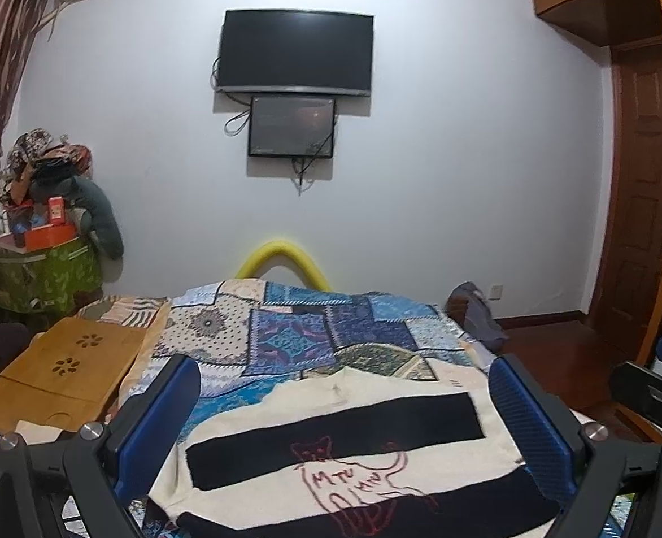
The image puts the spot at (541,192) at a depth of 182cm.
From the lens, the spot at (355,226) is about 173cm away.
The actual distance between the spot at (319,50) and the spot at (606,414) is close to 217cm.
